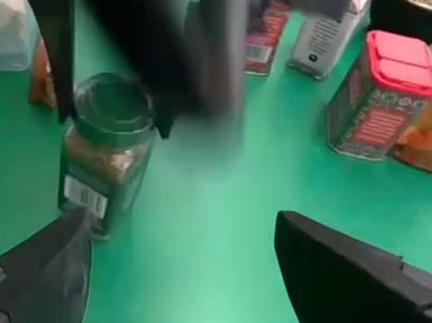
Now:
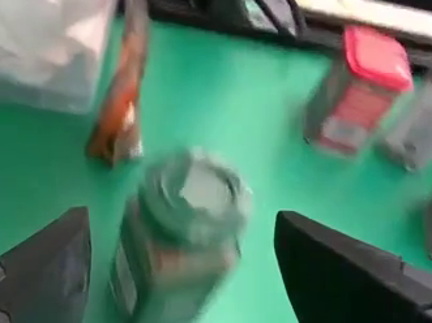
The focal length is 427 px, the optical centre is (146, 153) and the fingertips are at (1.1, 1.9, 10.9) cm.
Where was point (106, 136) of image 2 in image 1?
[39, 83]
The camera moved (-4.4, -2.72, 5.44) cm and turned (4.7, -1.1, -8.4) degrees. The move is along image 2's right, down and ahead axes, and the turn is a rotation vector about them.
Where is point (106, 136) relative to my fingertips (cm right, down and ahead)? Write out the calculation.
Same point in image 1: (39, 83)
Lens distortion: small
With the camera's turn undone = (39, 83) rotated by (-4.7, 1.1, 8.4) degrees = (57, 105)
Disparity in x = 57 - 106 = -49 px
Pixels from centre = 57 - 146 = -89 px
Depth = (focal length · move right - pixels from centre · move ahead) / disparity = (427 · (-4.4) - (-89) · 5.44) / (-49) = (-1878.8 - (-484.16)) / (-49) = -1394.64 / (-49) = 28.5 cm
Right of the camera = (x - centre x) · depth / focal length = (106 - 146) · 28.5 / 427 = -2.7 cm
Down from the camera = (y - centre y) · depth / focal length = (136 - 153) · 28.5 / 427 = -1.1 cm
From the fingertips = (right, down, depth) - fingertips = (-2.7, -1.1, 28.5) - (1.1, 1.9, 10.9) = (-3.8, -3.0, 17.6) cm
If I closed now, would that point be between the fingertips? no
